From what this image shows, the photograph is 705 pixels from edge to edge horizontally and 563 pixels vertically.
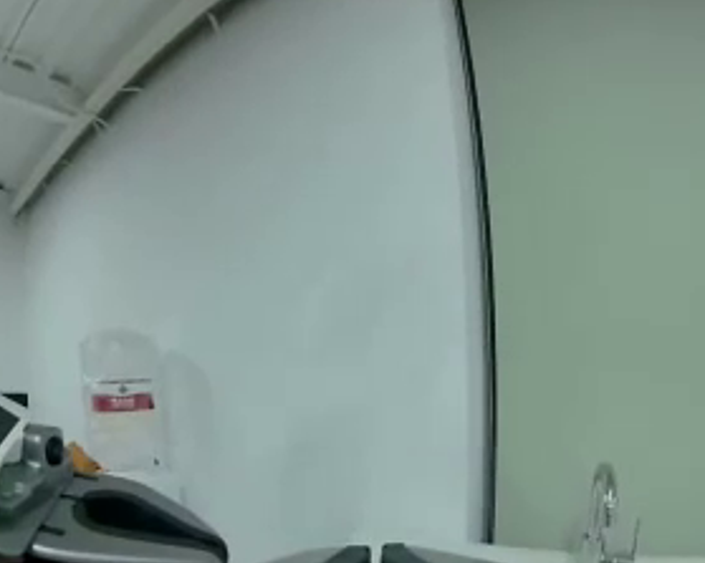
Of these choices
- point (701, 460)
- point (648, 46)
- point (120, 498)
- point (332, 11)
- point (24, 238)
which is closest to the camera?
point (120, 498)

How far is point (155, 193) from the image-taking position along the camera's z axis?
1537mm

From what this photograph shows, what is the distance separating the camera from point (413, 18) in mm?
1006

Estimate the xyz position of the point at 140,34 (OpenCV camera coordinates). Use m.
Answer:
(-0.994, -1.210, 1.609)

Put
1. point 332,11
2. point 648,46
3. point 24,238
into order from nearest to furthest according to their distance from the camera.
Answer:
point 648,46 < point 332,11 < point 24,238

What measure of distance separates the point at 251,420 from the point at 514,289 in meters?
0.795

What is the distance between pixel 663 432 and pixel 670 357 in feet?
0.538

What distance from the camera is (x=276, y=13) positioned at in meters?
1.341

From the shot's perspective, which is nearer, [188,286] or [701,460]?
[701,460]

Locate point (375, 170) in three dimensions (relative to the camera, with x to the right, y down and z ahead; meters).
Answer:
(0.055, -0.280, 0.964)

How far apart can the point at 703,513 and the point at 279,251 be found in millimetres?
1235

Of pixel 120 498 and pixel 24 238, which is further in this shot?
pixel 24 238

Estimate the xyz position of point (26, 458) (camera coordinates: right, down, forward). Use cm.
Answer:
(-18.6, 8.9, 16.3)

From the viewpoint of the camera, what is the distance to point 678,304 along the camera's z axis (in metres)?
0.664

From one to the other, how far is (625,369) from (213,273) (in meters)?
1.184

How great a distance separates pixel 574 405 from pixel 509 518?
1.027 ft

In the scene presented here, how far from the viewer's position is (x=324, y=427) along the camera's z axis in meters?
0.893

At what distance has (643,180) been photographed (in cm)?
75.2

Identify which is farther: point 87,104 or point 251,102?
point 87,104

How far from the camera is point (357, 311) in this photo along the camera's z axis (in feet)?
2.982

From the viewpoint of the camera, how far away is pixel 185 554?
16.5 centimetres

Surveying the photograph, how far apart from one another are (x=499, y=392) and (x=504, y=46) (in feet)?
3.136

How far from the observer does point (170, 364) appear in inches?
50.49
